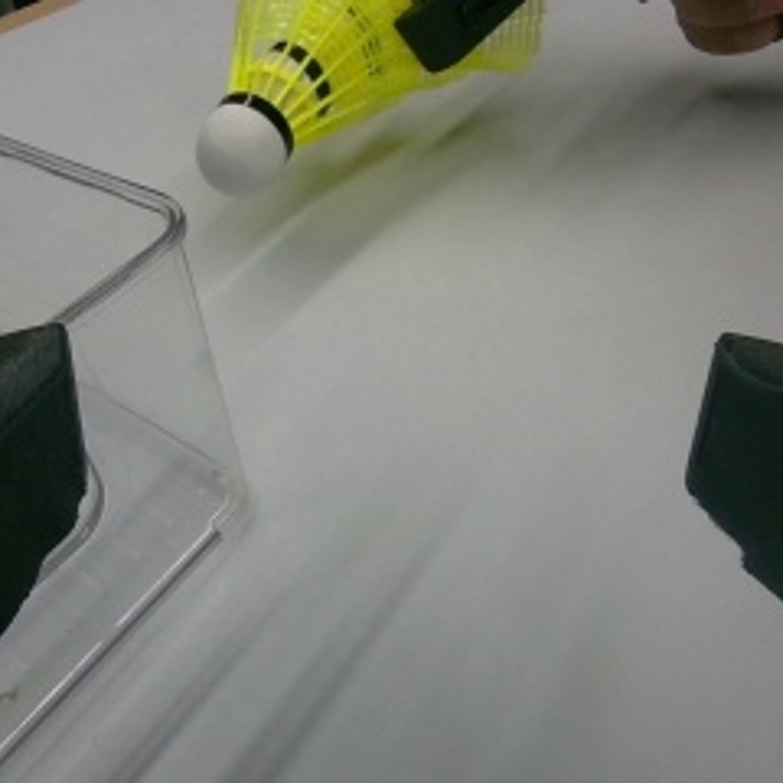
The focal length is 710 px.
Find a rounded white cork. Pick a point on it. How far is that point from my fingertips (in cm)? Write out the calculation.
Where the fingertips would meet: pixel (399, 404), depth ≈ 11.2 cm
Rounded white cork: pixel (239, 145), depth ≈ 21.6 cm
Ahead = object depth − fingertip depth = 21.6 − 11.2 = 10.4 cm
Right of the fingertips ≈ -3.9 cm
Down from the fingertips ≈ -7.7 cm
Straight-line distance = √(ahead² + right² + down²) = √(10.4² + (-3.9)² + (-7.7)²) = 13.5 cm
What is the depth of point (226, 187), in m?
0.225
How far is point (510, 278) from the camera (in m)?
0.221
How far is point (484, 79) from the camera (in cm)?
32.7
